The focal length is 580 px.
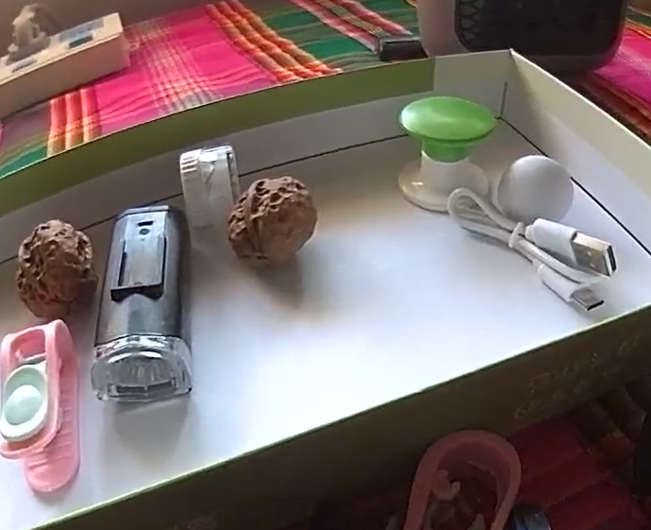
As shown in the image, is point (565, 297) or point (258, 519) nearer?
point (258, 519)

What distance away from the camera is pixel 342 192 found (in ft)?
0.70

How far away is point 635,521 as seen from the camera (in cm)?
11.3

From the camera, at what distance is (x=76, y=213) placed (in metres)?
0.21

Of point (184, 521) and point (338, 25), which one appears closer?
point (184, 521)

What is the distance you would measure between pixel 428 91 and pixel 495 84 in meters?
0.03

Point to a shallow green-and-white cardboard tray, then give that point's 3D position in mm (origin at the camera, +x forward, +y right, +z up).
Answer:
(278,487), at (109, -10, -43)

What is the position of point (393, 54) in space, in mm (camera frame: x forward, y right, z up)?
(323, 35, 124)

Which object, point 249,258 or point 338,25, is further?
point 338,25

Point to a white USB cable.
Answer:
(557, 256)

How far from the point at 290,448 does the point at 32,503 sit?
0.08 metres

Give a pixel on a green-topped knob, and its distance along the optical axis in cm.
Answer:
[445,147], 18.9 cm

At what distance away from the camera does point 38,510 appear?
0.13m

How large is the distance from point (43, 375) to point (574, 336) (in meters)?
0.13

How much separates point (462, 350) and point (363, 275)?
42 millimetres

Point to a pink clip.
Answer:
[38, 407]

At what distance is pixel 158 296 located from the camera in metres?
0.15

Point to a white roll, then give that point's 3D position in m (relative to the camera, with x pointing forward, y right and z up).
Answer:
(209,185), at (0.190, -0.039, 0.027)

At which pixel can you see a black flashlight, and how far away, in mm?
[143,308], 150 mm

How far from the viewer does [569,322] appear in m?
0.16

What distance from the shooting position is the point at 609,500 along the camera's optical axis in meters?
0.12

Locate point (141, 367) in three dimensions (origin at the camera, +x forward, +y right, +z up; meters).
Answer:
(0.142, -0.047, -0.024)

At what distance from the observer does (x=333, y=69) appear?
314mm
